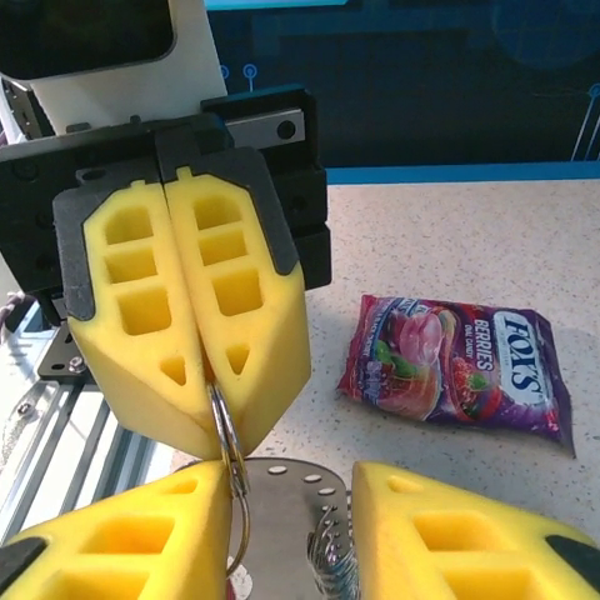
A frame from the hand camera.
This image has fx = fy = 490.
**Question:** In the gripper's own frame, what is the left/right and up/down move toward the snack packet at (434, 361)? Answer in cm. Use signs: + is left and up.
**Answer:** [-11.0, -12.8]

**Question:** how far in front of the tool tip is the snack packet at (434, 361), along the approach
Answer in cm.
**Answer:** 24.1

